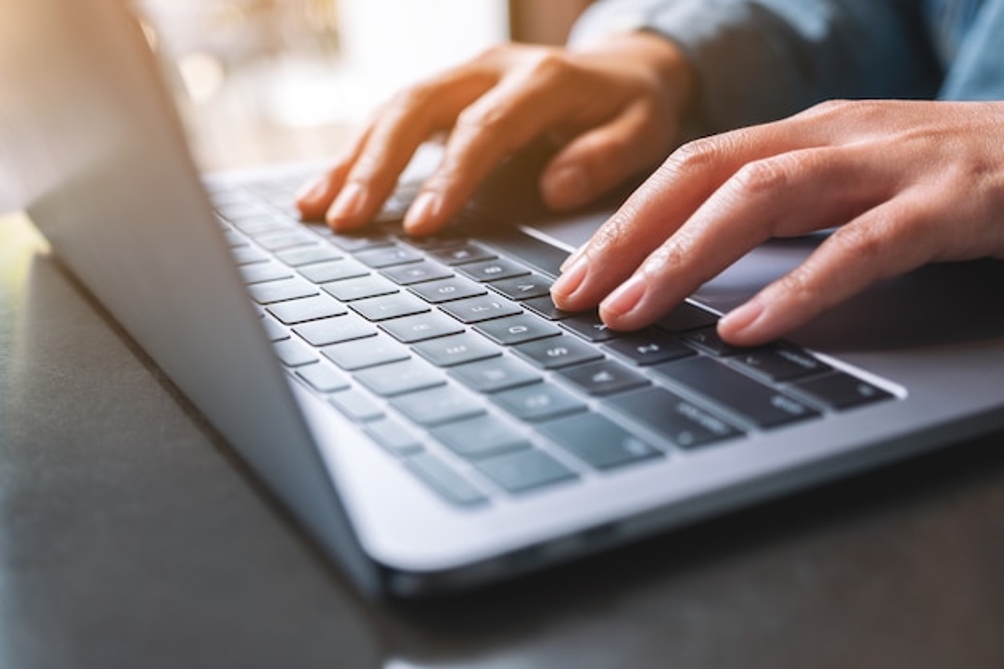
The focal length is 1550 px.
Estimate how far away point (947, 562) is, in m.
0.33
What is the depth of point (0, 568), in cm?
33.9
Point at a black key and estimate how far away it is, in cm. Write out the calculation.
Pixel: (736, 392)
Edge pixels: (661, 364), (818, 414)
Apparent size = sqrt((818 - 661)^2 + (414 - 364)^2) = 165 px
Actual size ≈ 4.1 cm
Distance = focal length * actual size / apparent size = 1550 * 4.1 / 165 = 38.5 cm
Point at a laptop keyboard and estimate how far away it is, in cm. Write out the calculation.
Pixel: (502, 353)
Edge pixels: (247, 286), (887, 397)
Apparent size = sqrt((887 - 247)^2 + (397 - 286)^2) = 650 px
Actual size ≈ 16.9 cm
Distance = focal length * actual size / apparent size = 1550 * 16.9 / 650 = 40.3 cm
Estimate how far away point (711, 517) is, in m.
0.34
